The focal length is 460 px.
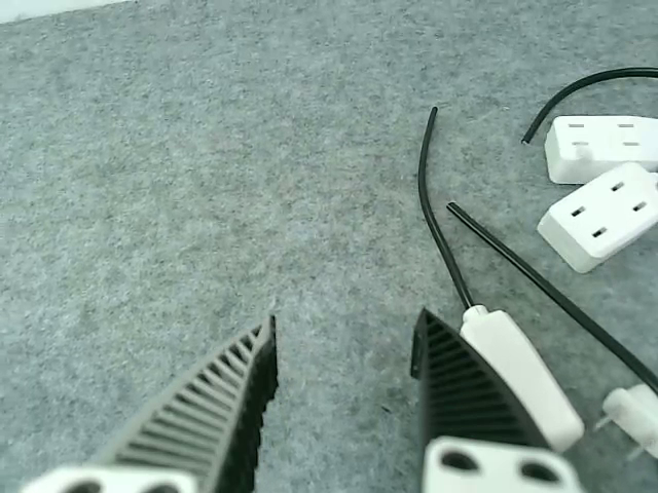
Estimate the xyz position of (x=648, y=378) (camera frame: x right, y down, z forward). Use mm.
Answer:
(122, 50, 177)

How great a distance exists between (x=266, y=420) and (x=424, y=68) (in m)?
0.226

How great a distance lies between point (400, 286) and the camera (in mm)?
215

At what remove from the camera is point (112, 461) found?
0.249ft

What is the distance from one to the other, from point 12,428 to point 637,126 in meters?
0.316

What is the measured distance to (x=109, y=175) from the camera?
0.918ft

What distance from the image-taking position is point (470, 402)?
0.300 feet

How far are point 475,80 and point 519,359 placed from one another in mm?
184

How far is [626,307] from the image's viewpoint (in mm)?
195

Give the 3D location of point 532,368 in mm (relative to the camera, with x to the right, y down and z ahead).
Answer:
(70, 42, 160)

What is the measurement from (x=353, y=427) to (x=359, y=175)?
13.1 cm

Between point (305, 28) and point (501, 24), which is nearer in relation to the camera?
point (501, 24)

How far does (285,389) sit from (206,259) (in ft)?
0.266

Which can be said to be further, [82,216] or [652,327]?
[82,216]

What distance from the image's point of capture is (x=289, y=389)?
0.644ft

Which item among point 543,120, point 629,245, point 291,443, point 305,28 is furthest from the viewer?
point 305,28

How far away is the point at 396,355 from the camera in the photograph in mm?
198

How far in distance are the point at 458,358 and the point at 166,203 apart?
203 millimetres

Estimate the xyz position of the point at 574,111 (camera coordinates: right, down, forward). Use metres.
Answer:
(0.136, -0.074, 0.256)

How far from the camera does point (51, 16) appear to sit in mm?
387

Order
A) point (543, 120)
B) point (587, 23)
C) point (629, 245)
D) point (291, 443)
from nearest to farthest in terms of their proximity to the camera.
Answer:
point (291, 443) < point (629, 245) < point (543, 120) < point (587, 23)

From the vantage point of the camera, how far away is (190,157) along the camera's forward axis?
27.8cm

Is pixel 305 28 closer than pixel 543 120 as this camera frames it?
No
